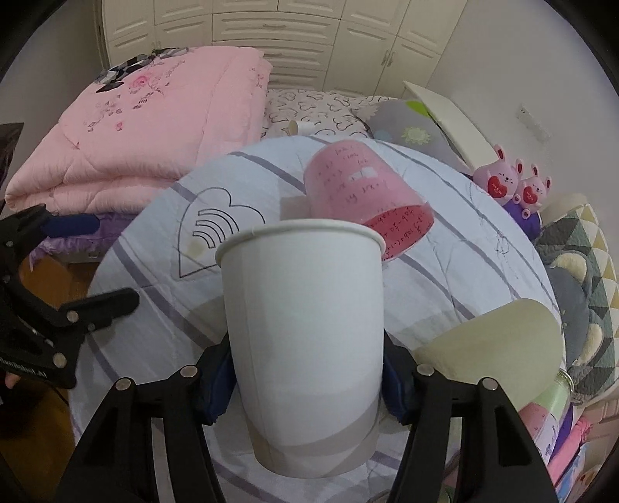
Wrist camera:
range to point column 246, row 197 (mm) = 165
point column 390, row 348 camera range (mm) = 94
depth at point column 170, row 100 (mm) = 477
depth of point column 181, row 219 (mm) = 151
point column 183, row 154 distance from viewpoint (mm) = 452
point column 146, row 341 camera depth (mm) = 114
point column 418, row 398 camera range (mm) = 66
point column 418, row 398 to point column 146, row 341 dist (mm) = 142
